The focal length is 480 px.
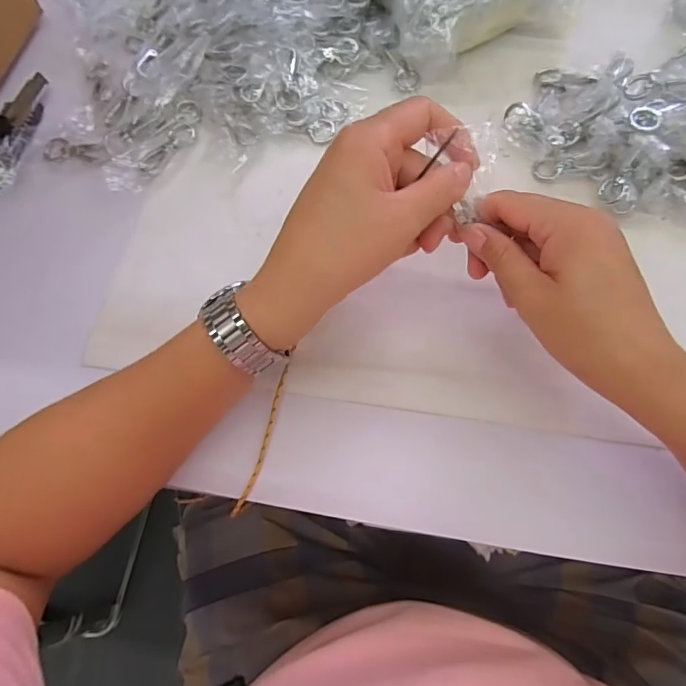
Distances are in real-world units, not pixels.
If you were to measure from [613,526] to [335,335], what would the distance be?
0.744ft

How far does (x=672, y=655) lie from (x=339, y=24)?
63.5cm

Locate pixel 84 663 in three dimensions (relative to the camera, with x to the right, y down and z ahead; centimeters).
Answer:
(-48.0, 59.9, 101.3)

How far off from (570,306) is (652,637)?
369mm

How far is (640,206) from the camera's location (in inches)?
13.77

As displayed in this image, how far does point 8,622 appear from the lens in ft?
0.859

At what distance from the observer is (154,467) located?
31.1 cm

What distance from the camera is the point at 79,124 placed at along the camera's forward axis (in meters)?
0.424

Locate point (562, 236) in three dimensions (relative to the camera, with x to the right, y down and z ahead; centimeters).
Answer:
(11.7, -5.6, 24.1)

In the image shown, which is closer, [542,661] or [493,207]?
[493,207]

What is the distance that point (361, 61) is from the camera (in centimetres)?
41.1

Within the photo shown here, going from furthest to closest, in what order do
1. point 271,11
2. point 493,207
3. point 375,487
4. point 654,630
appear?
point 654,630
point 271,11
point 375,487
point 493,207

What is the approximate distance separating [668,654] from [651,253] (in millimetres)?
358

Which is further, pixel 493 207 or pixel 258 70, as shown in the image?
pixel 258 70

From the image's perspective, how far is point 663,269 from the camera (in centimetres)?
34.3

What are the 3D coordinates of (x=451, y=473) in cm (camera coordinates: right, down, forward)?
(7.9, 9.2, 34.6)

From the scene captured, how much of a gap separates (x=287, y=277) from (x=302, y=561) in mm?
315

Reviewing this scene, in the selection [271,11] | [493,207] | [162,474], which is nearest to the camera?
[493,207]

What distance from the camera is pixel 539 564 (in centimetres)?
47.9

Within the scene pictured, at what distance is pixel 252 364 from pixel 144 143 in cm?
25.5

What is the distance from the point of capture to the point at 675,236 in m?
0.342

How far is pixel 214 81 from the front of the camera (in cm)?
39.1

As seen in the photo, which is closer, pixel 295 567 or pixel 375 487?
pixel 375 487
